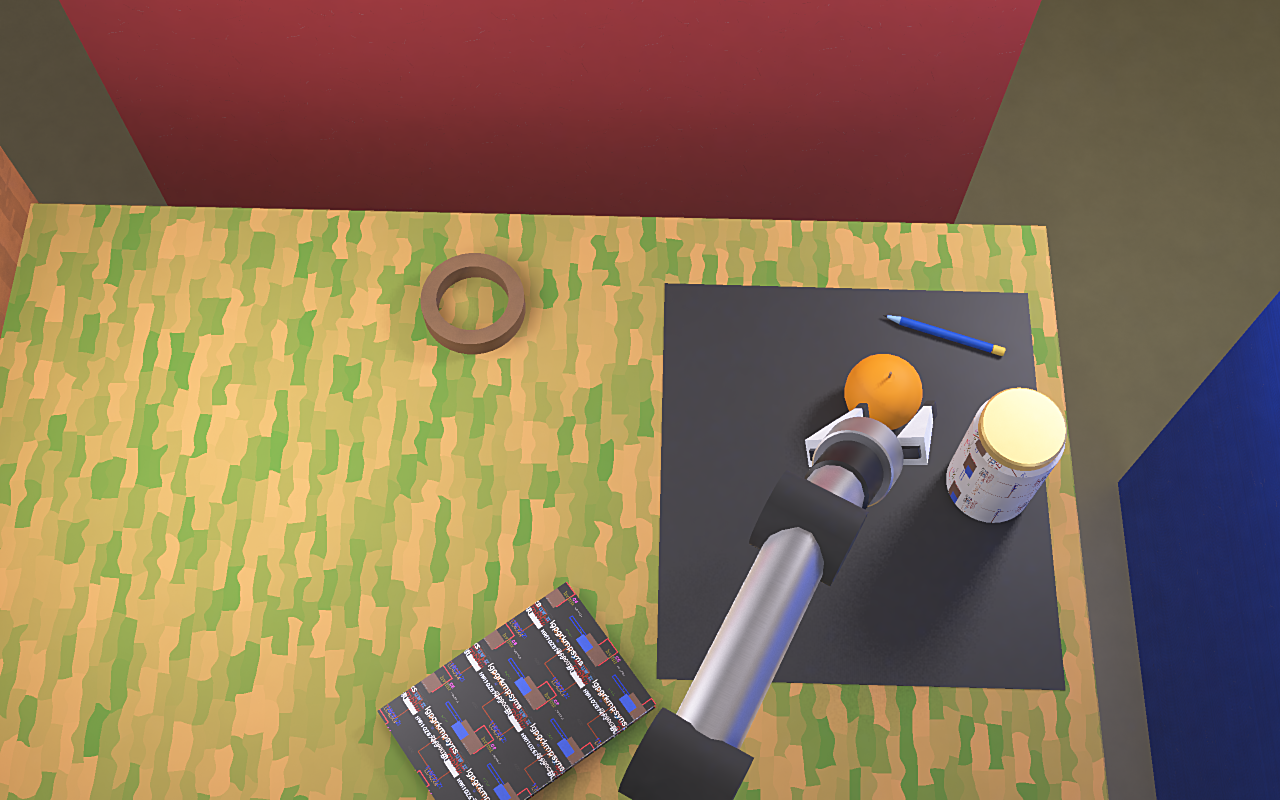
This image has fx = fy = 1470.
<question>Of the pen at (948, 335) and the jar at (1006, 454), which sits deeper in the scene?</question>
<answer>the pen</answer>
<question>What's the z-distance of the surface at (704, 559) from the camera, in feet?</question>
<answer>4.8 ft</answer>
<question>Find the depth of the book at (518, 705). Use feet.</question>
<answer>4.5 ft</answer>
